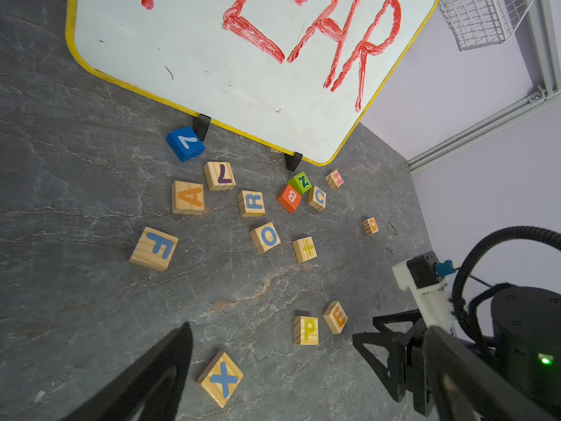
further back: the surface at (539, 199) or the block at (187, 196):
The surface at (539, 199)
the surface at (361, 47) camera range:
31 cm
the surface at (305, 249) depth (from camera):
35 cm
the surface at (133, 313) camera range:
22 cm
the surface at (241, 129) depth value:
33 cm
